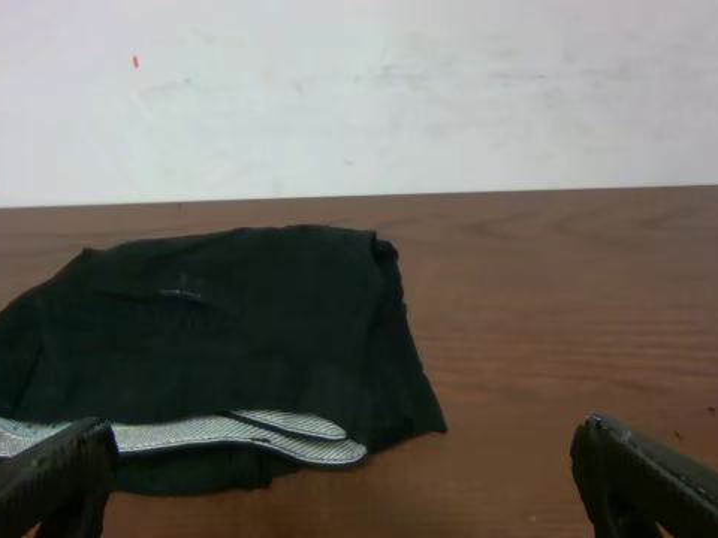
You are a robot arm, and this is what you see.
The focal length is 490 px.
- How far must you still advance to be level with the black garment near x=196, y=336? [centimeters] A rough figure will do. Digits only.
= 17
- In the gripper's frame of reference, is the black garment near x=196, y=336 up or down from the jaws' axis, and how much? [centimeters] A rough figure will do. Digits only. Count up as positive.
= -9
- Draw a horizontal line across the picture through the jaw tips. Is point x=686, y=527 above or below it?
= below
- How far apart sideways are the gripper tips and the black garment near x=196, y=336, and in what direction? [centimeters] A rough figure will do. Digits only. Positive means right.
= -9
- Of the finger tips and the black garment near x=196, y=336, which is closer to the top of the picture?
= the black garment near x=196, y=336
